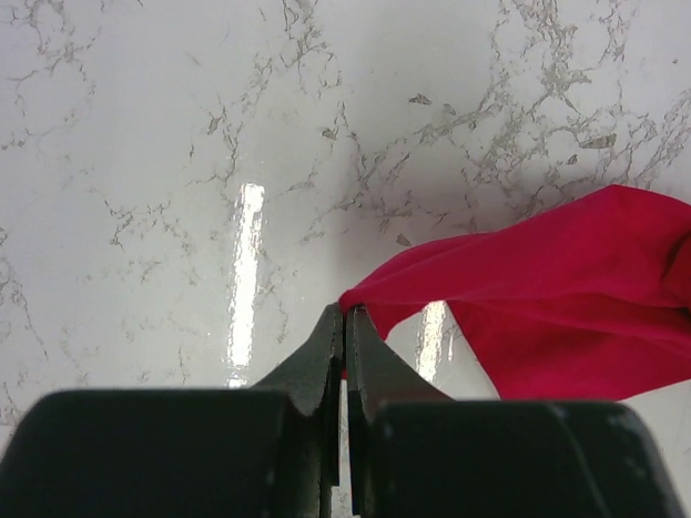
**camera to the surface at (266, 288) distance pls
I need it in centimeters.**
29.5 centimeters

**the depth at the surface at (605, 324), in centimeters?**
28.6 centimeters

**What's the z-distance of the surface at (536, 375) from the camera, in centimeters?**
29.5 centimeters

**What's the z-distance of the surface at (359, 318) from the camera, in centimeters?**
12.5 centimeters

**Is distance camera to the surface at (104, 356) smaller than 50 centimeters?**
yes

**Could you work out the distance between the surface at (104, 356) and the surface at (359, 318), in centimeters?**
24.5 centimeters

